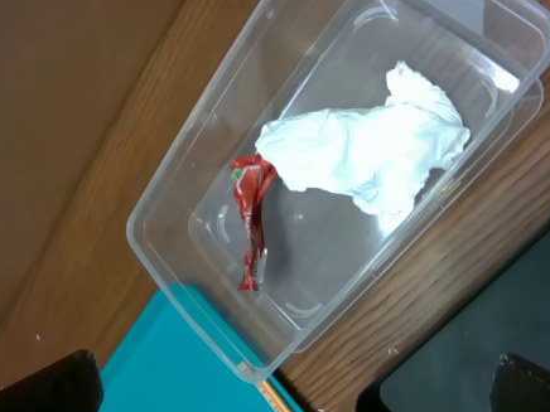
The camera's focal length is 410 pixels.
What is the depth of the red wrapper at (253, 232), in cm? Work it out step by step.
Physical span ≈ 13.0 cm
Edges: (253, 156), (253, 290)
Span in pixels = 290 − 156 = 134 px
Distance = focal length × physical span ÷ span in pixels = 410 × 13.0 ÷ 134 = 39.8 cm
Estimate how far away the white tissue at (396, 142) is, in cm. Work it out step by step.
Physical span ≈ 15.5 cm
Edges: (294, 190), (458, 114)
Span in pixels = √((458 − 294)² + (190 − 114)²) = 181 px
Distance = focal length × physical span ÷ span in pixels = 410 × 15.5 ÷ 181 = 35.1 cm
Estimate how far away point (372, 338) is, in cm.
37.9
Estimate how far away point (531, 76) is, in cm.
23.2
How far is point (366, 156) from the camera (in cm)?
33.5
